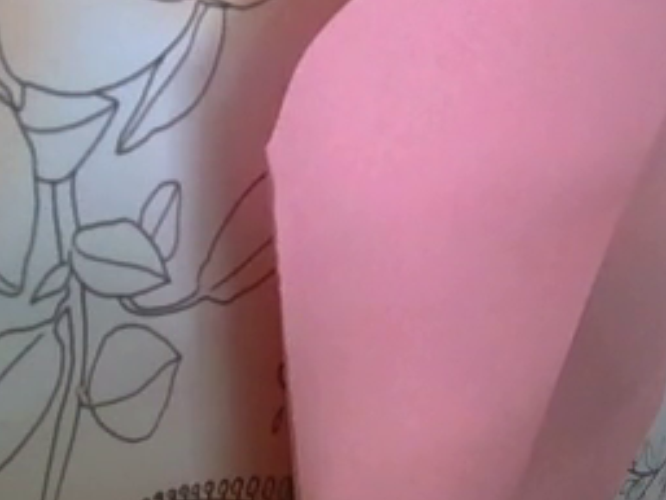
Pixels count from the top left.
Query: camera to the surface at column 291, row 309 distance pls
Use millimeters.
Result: 84 millimeters
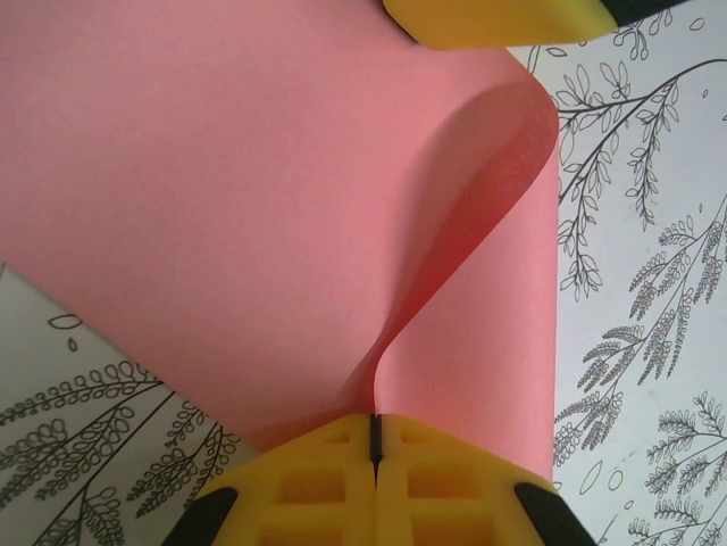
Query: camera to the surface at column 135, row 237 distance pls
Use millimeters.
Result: 73 millimeters
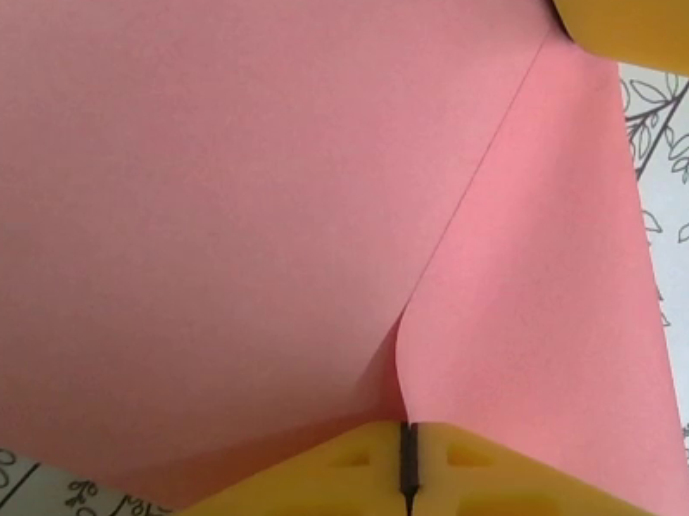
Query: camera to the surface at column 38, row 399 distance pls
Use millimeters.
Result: 81 millimeters
